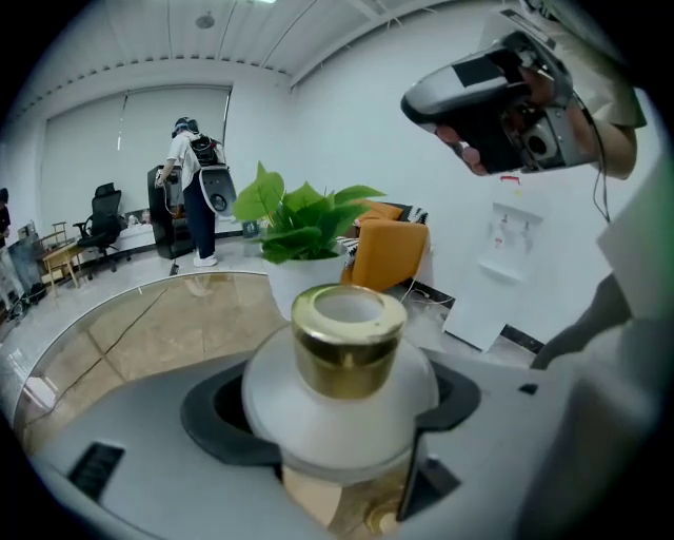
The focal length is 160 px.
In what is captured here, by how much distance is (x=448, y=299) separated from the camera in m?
1.098

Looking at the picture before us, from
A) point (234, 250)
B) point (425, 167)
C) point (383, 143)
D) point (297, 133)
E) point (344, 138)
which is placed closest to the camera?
point (425, 167)

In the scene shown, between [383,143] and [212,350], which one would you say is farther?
[383,143]

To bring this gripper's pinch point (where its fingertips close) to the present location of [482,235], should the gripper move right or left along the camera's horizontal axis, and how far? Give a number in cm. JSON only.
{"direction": "right", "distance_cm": 96.5}

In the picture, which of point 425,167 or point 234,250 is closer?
point 425,167

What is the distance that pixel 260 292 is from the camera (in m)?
1.055

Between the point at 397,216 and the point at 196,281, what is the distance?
68.46 inches

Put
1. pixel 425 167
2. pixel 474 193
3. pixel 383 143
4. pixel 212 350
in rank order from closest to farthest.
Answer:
pixel 212 350, pixel 474 193, pixel 425 167, pixel 383 143

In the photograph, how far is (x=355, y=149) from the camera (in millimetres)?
1432

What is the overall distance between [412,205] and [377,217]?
1.076 feet

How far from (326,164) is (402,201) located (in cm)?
116.8

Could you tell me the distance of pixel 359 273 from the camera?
77.5cm

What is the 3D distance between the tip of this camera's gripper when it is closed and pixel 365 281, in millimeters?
693

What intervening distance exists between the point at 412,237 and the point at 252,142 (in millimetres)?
2877

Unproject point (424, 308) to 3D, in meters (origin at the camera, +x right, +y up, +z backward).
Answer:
(0.660, -0.285, -1.089)

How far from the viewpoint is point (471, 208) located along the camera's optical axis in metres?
0.850

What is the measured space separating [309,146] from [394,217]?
6.025ft

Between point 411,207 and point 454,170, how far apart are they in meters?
0.425

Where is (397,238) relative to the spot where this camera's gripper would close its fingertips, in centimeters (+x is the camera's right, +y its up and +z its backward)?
(32.9, 22.9, -73.3)

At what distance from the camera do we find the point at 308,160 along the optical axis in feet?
6.739

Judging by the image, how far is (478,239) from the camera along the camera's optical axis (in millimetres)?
856

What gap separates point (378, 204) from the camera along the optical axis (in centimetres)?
125.3

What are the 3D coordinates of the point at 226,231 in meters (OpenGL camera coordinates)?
(-1.872, 0.665, -2.361)

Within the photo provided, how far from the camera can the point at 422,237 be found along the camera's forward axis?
1.088 m

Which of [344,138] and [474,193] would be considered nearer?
[474,193]

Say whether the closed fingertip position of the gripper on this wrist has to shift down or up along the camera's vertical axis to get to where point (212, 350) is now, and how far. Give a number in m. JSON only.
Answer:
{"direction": "down", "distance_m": 0.318}

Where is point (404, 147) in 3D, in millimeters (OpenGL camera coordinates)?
(565, 1026, -1069)
